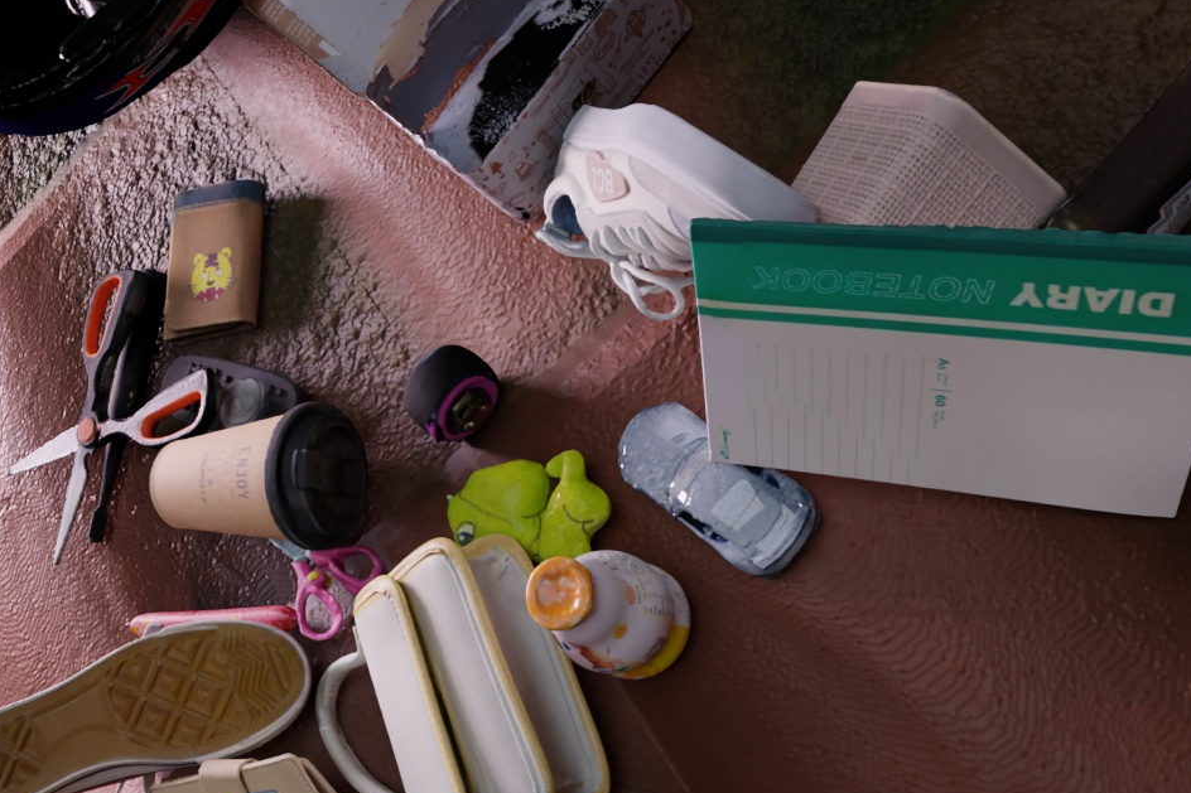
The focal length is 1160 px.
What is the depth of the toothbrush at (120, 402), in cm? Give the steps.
Edges: (132, 269), (90, 541)
Real span across the line of sight: about 21.0 cm
Apparent span = sqrt((132 - 90)^2 + (541 - 269)^2) = 275 px
Depth = focal length * real span / apparent span = 1160 * 21.0 / 275 = 88.6 cm
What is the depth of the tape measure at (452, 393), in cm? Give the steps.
Edges: (483, 360), (418, 425)
Real span across the line of sight: about 5.7 cm
Apparent span = sqrt((483 - 418)^2 + (425 - 360)^2) = 92 px
Depth = focal length * real span / apparent span = 1160 * 5.7 / 92 = 71.9 cm
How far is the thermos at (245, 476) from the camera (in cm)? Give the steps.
Edges: (148, 479), (369, 478)
Real span across the line of sight: about 14.2 cm
Apparent span = sqrt((369 - 148)^2 + (479 - 478)^2) = 221 px
Depth = focal length * real span / apparent span = 1160 * 14.2 / 221 = 74.5 cm
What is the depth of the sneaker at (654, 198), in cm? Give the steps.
Edges: (537, 236), (817, 209)
Real span across the line of sight: about 14.9 cm
Apparent span = sqrt((817 - 537)^2 + (236 - 209)^2) = 281 px
Depth = focal length * real span / apparent span = 1160 * 14.9 / 281 = 61.5 cm
